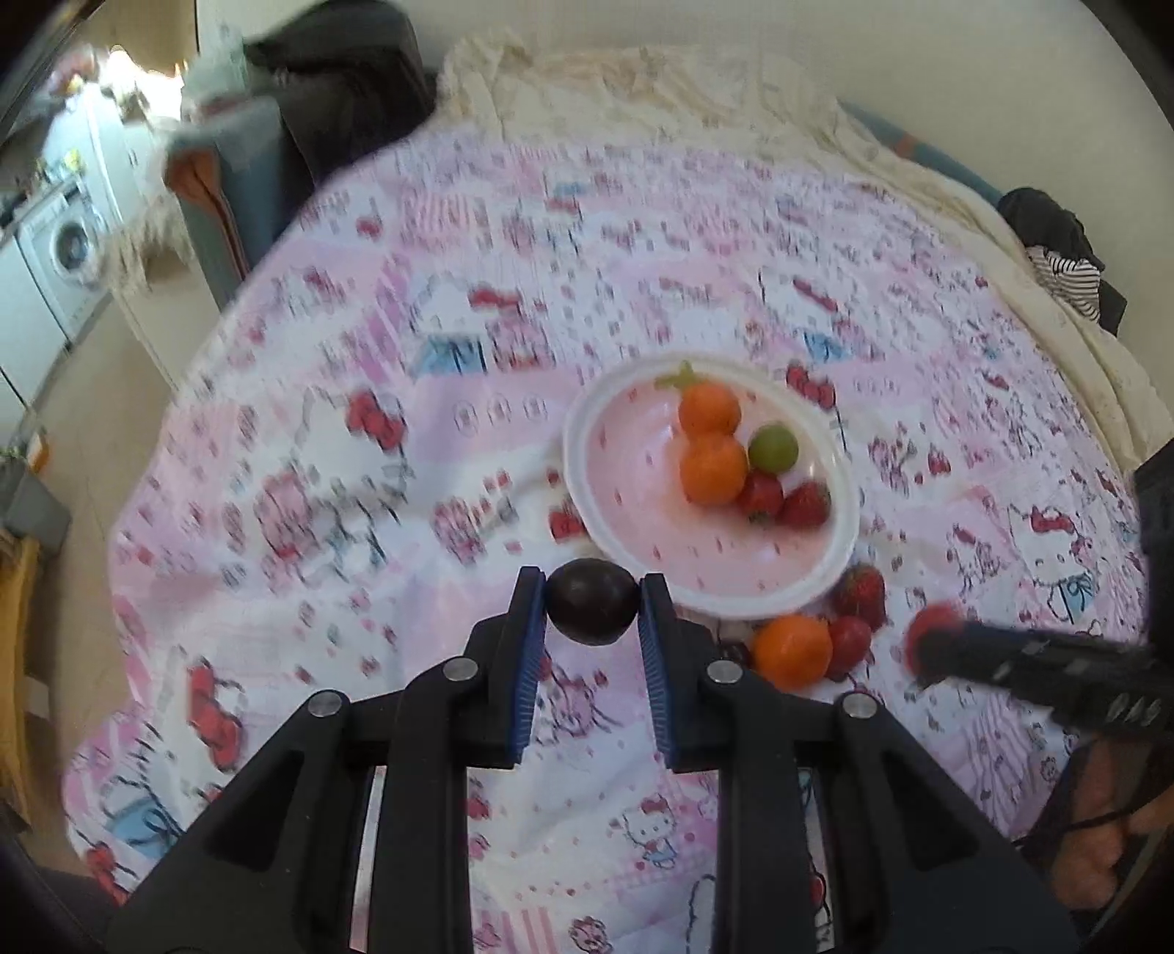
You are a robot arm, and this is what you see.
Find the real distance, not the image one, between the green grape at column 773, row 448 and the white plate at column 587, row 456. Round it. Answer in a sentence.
Measured point to point, the green grape and the white plate are 11 centimetres apart.
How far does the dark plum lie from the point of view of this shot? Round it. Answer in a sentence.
Relative to the camera, the dark plum sits at a depth of 11 centimetres.
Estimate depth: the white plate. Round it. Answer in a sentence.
The photo places the white plate at a depth of 27 centimetres.
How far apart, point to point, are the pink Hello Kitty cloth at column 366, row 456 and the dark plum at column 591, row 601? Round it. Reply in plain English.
Straight-line distance, the pink Hello Kitty cloth to the dark plum: 19 centimetres.
